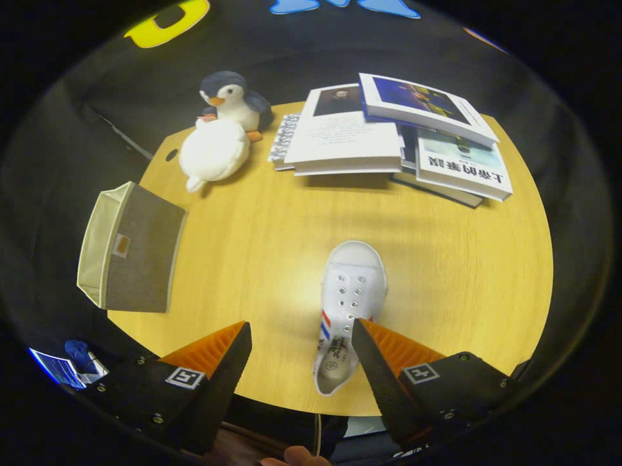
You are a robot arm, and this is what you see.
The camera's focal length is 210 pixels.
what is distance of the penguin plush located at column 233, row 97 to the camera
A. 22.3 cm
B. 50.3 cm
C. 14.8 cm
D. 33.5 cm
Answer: D. 33.5 cm
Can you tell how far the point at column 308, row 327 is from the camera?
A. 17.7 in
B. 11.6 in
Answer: B. 11.6 in
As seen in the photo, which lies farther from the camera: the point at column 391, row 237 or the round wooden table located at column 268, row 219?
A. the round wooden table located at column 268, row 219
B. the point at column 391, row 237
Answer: A. the round wooden table located at column 268, row 219
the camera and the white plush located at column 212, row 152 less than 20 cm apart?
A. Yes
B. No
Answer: B. No
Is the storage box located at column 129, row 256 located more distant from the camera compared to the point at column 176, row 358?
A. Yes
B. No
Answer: A. Yes
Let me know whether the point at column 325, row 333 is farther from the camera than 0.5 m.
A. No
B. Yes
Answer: A. No
